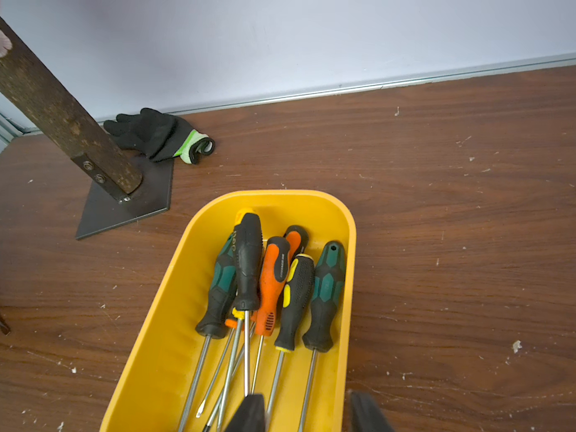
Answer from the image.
Could you estimate how far the handle near (296, 293) is from the fingertips of the gripper?
Around 161 mm to the handle near (296, 293).
sideways offset the screwdriver near (330, 271) vs gripper
32 mm right, roughly.
Project the fingertip-to-screwdriver near (330, 271) vector onto the approach axis: how long is it?
Approximately 166 mm.
